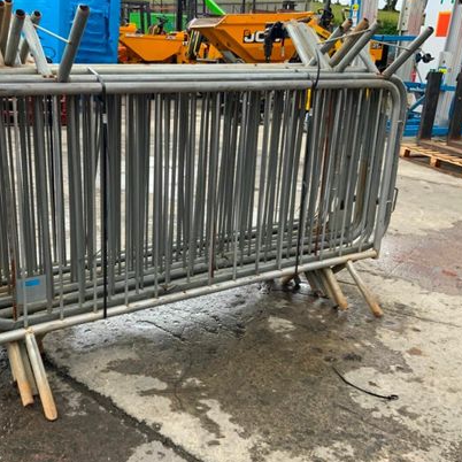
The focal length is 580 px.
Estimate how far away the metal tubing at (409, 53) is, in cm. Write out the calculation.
Opposite edges: (431, 26), (384, 76)
Actual size ~ 32.7 cm
Apparent size = sqrt((431 - 384)**2 + (76 - 26)**2) = 69 px
Depth = focal length * actual size / apparent size = 580 * 32.7 / 69 = 274.9 cm
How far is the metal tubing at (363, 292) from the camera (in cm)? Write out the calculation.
Opposite edges: (347, 261), (380, 317)
Actual size ~ 34.0 cm
Apparent size = sqrt((380 - 347)**2 + (317 - 261)**2) = 65 px
Depth = focal length * actual size / apparent size = 580 * 34.0 / 65 = 303.4 cm
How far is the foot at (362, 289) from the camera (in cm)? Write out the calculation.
Opposite edges: (347, 261), (380, 317)
Actual size ~ 33.8 cm
Apparent size = sqrt((380 - 347)**2 + (317 - 261)**2) = 65 px
Depth = focal length * actual size / apparent size = 580 * 33.8 / 65 = 301.6 cm
